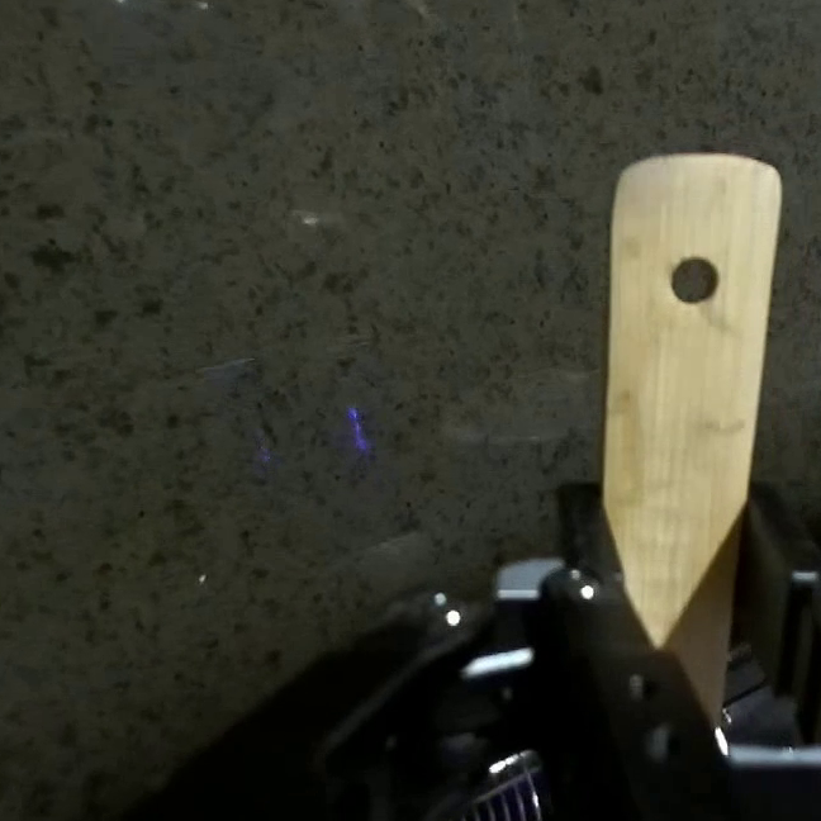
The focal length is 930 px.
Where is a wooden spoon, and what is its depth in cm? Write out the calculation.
Location: (691, 389)
Opposite edges: (604, 423), (754, 440)
Apparent span = √((754 - 604)² + (440 - 423)²) = 151 px
True span ≈ 2.5 cm
Distance from the camera = focal length × true span / apparent span = 930 × 2.5 / 151 = 15.4 cm
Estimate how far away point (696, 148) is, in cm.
43.6
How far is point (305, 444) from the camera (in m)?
0.381
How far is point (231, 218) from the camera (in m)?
0.347
